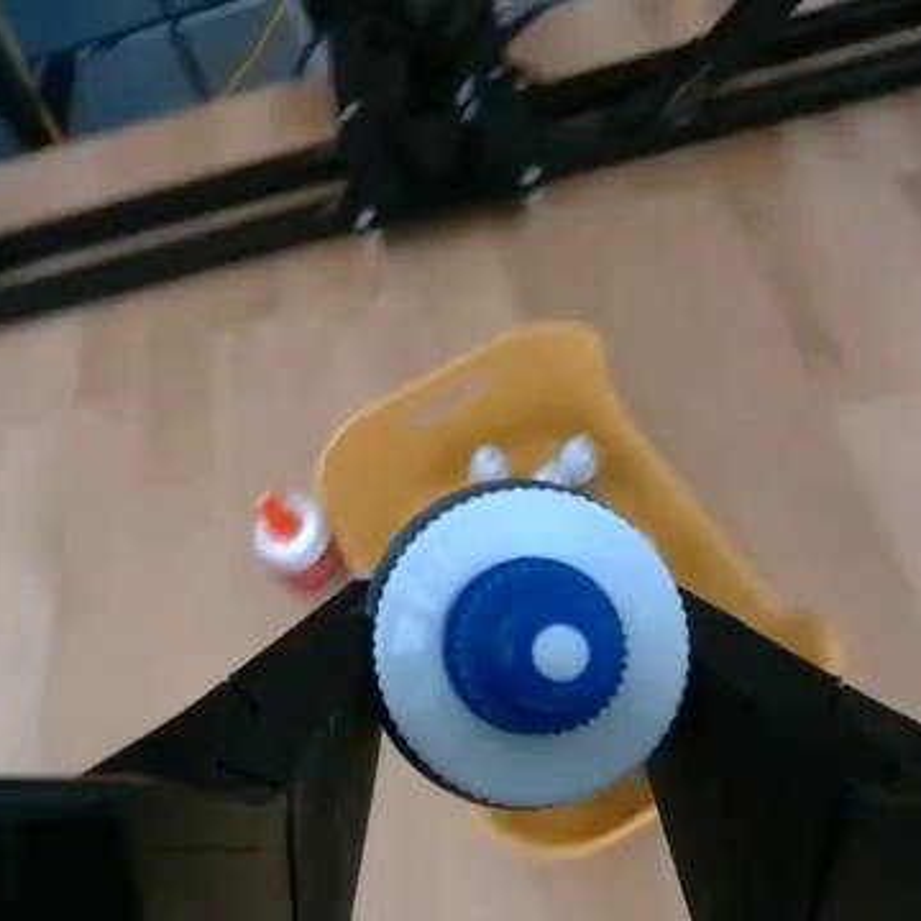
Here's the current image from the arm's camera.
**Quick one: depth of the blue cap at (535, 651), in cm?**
The depth is 6.9 cm.

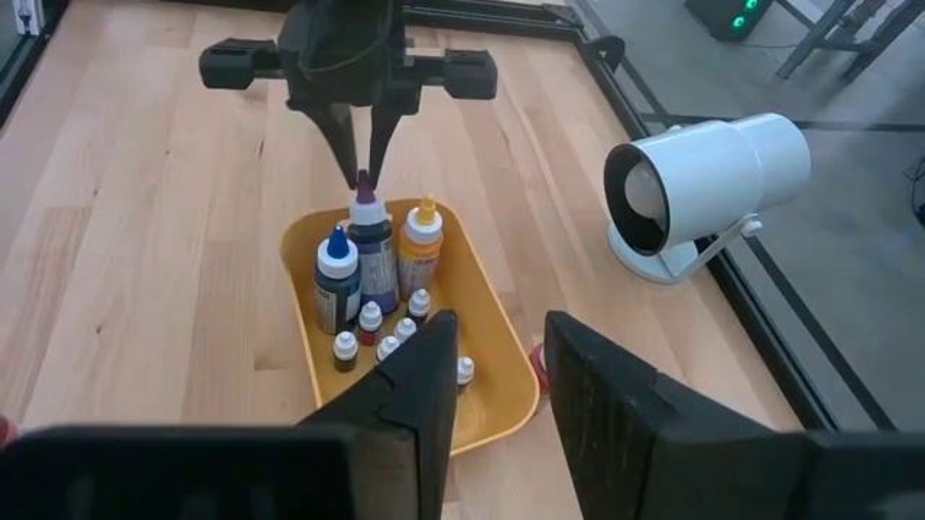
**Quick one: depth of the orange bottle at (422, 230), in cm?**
The depth is 36.2 cm.

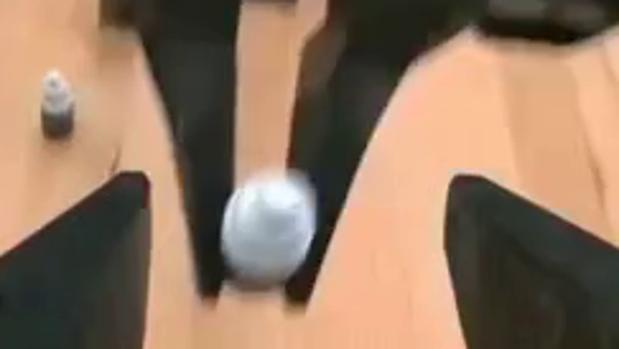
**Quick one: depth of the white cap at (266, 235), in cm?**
The depth is 16.2 cm.

